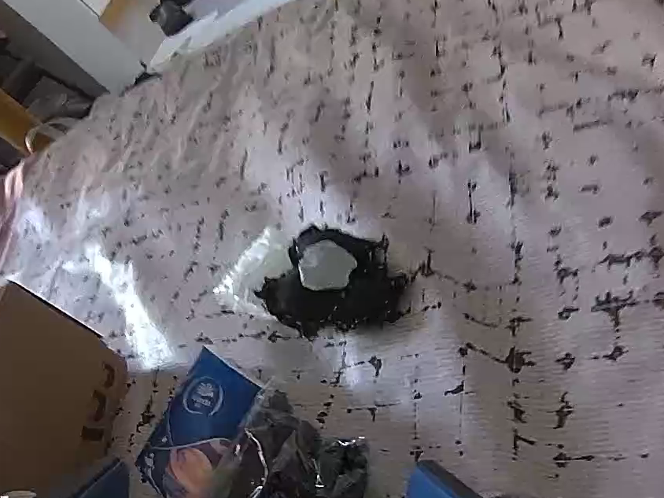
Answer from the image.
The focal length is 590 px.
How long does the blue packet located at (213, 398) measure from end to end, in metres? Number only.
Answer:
0.069
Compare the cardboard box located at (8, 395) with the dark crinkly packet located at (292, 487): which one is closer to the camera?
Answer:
dark crinkly packet
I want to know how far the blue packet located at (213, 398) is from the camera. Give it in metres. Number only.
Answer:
0.265
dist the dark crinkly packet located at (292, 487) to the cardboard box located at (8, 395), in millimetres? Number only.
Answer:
167
